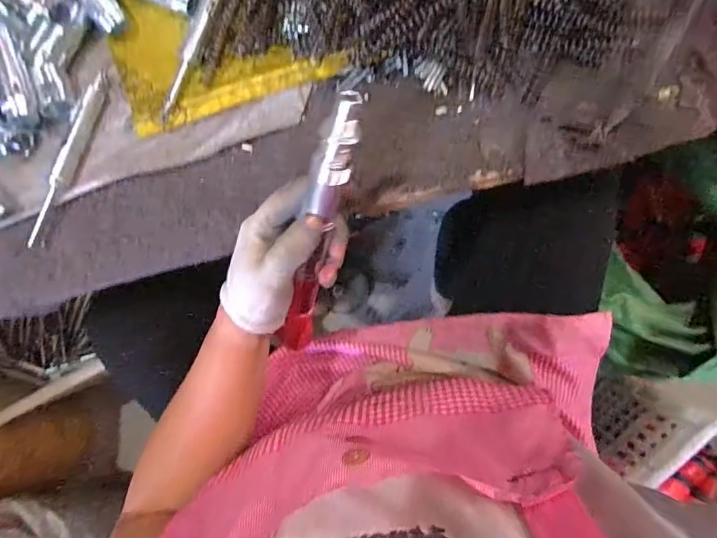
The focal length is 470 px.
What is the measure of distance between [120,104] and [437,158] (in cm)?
27.4

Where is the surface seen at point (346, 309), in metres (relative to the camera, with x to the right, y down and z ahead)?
(-0.024, 0.084, 0.970)

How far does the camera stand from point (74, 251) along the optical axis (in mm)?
413

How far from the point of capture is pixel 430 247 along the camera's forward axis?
971 millimetres

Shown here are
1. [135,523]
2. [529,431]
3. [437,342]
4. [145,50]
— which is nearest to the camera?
[529,431]

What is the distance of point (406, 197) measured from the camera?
1.284ft

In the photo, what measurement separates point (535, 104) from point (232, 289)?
0.279 m

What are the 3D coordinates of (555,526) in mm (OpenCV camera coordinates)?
(96, 126, 231)

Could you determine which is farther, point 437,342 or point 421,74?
point 437,342

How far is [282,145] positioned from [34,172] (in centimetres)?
22.0

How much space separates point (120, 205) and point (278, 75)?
177 mm

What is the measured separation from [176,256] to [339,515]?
25.4 centimetres

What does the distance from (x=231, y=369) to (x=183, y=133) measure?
0.201m

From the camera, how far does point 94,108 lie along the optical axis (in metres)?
0.399

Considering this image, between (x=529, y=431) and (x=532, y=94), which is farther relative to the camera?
(x=532, y=94)

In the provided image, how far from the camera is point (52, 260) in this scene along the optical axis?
41.5 centimetres

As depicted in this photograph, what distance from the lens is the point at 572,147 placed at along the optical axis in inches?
14.64

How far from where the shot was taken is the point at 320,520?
26.7 cm

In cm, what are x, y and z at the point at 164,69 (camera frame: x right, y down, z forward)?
(-16.6, -17.1, 40.3)

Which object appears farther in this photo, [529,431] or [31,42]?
[31,42]

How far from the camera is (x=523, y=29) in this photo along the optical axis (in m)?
0.366

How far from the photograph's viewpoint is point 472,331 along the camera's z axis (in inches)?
21.43

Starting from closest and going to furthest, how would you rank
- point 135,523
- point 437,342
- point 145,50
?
point 135,523 → point 145,50 → point 437,342
